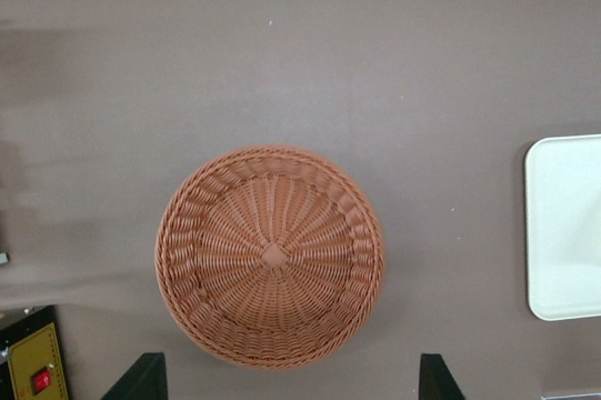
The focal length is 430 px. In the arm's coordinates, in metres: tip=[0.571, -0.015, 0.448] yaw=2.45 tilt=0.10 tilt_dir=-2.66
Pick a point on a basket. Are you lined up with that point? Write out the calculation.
Basket: at (270, 256)
Spot straight below the gripper: (306, 237)
Offset right in the picture ≈ -0.051 m
Offset up in the picture ≈ -0.025 m
Picture right, in the arm's axes = (cos(yaw), sin(yaw)) = (cos(2.45), sin(2.45)) = (-0.770, 0.638)
Picture up, in the arm's axes = (-sin(yaw), cos(yaw)) = (-0.638, -0.770)
Move = offset right · picture right + offset up · picture up = -0.051 · (-0.770, 0.638) + (-0.025) · (-0.638, -0.770) = (0.055, -0.013) m
New position = tip + move = (0.571, -0.015) + (0.055, -0.013) = (0.626, -0.028) m
Distance to move = √(0.055² + (-0.013)²) = 0.057 m
Lined up (within 0.02 m)? 0.057 ≥ 0.02, so no
